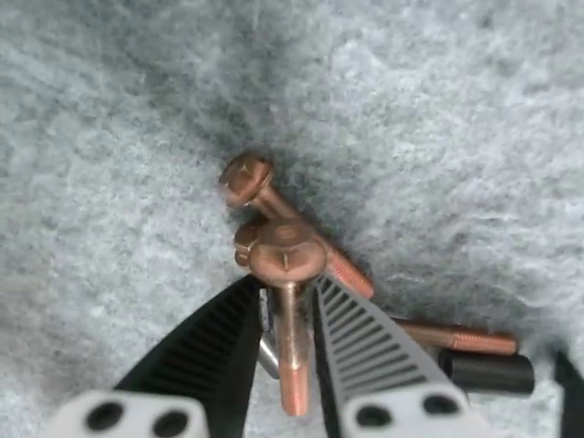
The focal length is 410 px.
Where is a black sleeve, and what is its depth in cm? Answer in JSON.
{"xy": [488, 372], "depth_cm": 17.2}
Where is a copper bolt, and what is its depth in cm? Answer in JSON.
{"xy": [290, 321], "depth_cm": 12.1}
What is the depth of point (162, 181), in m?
0.149
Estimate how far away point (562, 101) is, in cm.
12.2
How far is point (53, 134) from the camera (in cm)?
14.4
